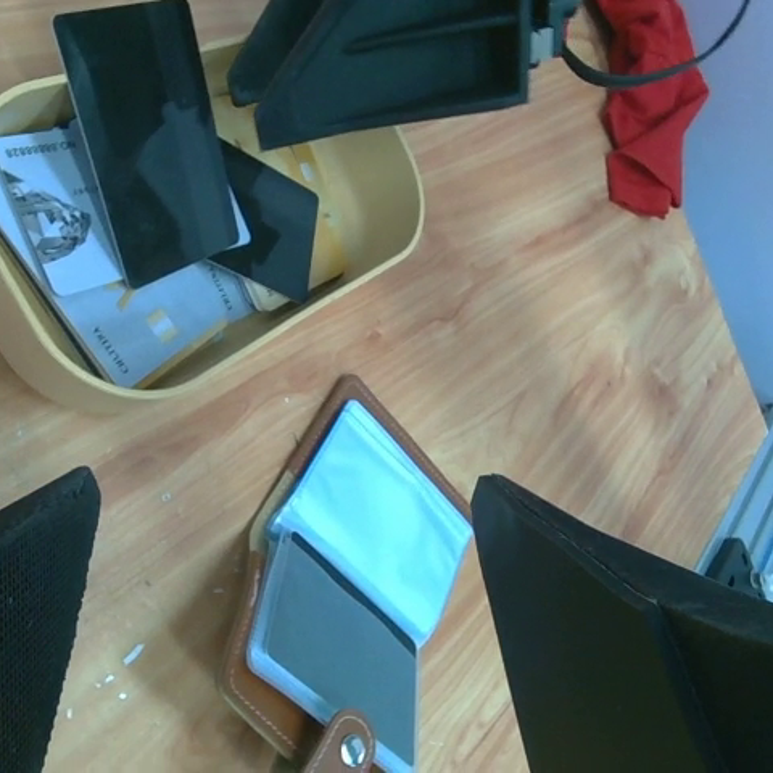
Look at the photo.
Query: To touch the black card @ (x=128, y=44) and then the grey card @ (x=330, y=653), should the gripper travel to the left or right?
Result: right
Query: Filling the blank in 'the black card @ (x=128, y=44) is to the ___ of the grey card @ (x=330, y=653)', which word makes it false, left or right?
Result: right
